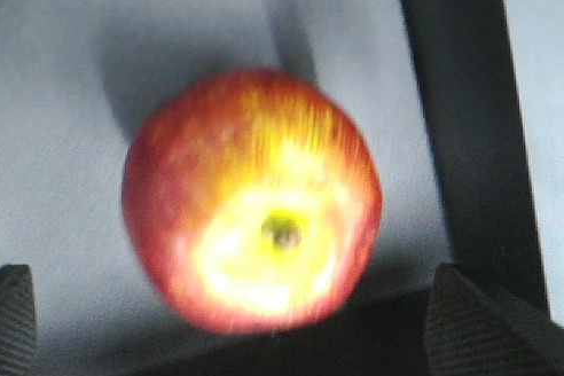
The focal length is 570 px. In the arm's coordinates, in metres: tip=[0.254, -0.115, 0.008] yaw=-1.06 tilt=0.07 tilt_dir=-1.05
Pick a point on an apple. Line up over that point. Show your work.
Apple: pixel (252, 193)
Spot straight below the gripper: (233, 254)
Error right in the picture ≈ 0.005 m
Error up in the picture ≈ 0.015 m
Picture right, in the arm's axes = (cos(yaw), sin(yaw)) = (cos(-1.06), sin(-1.06)) = (0.489, -0.872)
Picture up, in the arm's axes = (-sin(yaw), cos(yaw)) = (0.872, 0.489)
Move = error right × picture right + error up × picture up = 0.005 × (0.489, -0.872) + 0.015 × (0.872, 0.489) = (0.016, 0.003) m
Goal = tip + move = (0.254, -0.115) + (0.016, 0.003) = (0.270, -0.112) m
Length of the move = √(0.016² + 0.003²) = 0.016 m
Already lined up (within 0.02 m)? 0.016 < 0.02, so yes
